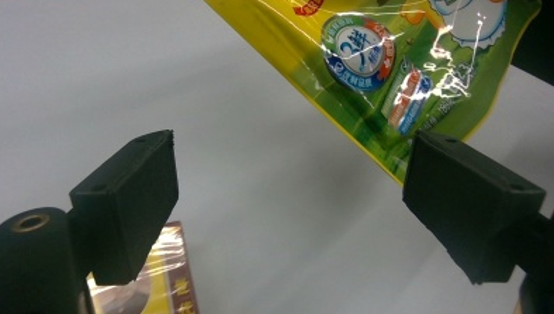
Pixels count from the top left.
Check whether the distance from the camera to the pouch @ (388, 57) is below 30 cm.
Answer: yes
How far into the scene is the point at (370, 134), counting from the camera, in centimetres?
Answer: 15.2 cm
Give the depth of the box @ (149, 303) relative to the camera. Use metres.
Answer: 0.132 m
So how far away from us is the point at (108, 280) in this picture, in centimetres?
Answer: 7.5 cm
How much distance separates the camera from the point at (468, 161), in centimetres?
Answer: 8.0 cm
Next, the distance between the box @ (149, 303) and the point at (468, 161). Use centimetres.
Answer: 13.4 cm
